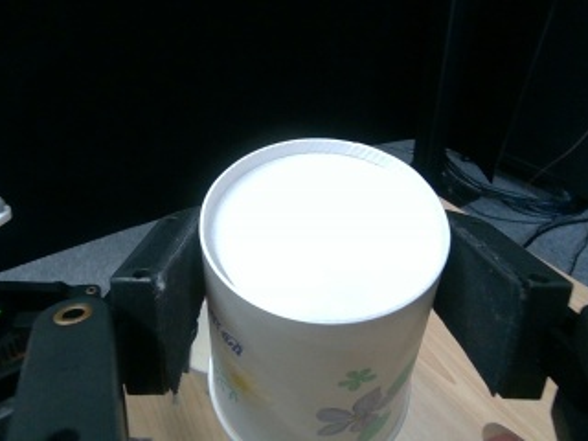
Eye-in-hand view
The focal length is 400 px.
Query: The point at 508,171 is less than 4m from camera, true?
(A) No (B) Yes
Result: (B) Yes
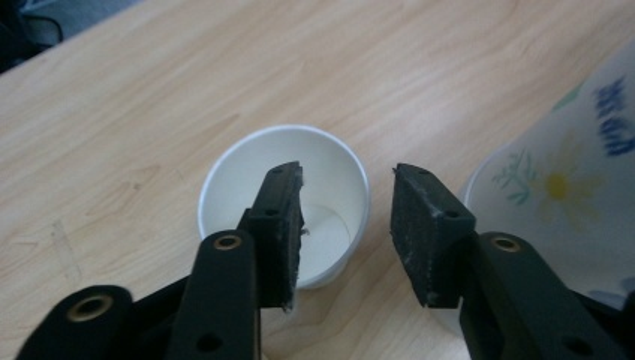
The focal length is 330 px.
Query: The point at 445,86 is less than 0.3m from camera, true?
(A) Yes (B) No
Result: (A) Yes
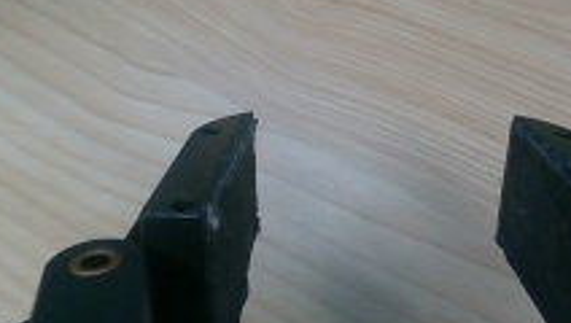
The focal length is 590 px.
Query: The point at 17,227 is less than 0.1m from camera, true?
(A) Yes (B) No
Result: (B) No
